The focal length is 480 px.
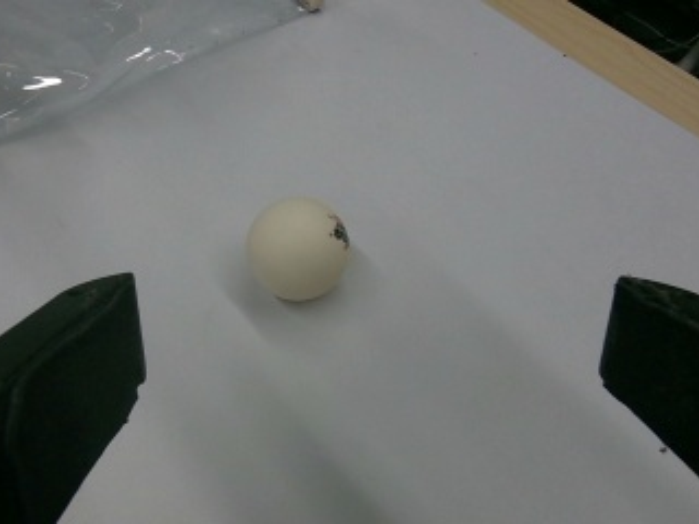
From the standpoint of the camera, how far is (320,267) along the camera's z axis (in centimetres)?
17.2

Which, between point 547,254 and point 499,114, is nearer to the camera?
point 547,254

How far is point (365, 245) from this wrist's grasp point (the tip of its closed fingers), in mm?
100

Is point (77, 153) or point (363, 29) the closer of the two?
point (77, 153)

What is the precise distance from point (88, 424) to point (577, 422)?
17.4 centimetres

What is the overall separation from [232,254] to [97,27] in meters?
0.174

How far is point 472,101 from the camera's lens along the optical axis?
0.270 meters

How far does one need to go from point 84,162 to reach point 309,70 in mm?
129

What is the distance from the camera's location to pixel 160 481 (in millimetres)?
154

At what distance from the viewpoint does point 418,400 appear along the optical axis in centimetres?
18.0

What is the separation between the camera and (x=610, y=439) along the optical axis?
0.181m

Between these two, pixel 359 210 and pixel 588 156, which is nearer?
pixel 359 210

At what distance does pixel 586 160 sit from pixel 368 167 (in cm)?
11.9

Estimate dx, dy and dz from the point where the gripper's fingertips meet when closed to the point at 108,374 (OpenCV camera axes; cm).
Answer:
(-4.2, 1.1, -4.0)

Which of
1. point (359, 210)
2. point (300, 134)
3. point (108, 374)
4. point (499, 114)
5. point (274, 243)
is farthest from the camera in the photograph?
point (499, 114)

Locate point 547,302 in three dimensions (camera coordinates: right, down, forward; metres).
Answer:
(0.085, 0.017, 0.209)

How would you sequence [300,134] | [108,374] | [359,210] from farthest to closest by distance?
[300,134], [359,210], [108,374]

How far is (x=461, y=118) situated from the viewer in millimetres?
262

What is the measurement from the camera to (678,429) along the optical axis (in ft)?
0.254

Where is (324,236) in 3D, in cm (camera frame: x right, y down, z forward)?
(-0.9, -0.9, 17.1)

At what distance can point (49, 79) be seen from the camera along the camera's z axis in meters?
0.238

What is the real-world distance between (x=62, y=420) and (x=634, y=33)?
176.1 centimetres

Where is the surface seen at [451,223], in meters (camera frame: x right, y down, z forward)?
(0.047, -0.018, 0.224)

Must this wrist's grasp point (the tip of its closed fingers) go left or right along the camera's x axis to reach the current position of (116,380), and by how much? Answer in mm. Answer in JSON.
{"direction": "left", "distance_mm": 42}

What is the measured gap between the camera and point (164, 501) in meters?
0.151

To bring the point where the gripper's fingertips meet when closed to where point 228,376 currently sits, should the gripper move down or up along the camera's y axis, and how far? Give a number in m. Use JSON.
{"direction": "down", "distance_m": 0.036}

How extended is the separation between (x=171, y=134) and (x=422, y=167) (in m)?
0.126
